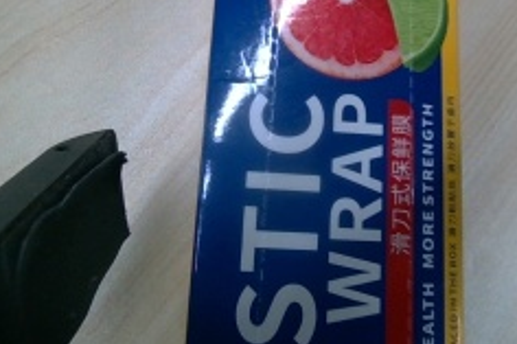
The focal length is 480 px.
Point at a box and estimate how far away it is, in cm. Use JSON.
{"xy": [327, 288], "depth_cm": 8.4}
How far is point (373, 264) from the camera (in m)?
0.09
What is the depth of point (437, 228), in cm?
8.9
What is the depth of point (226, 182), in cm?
8.5
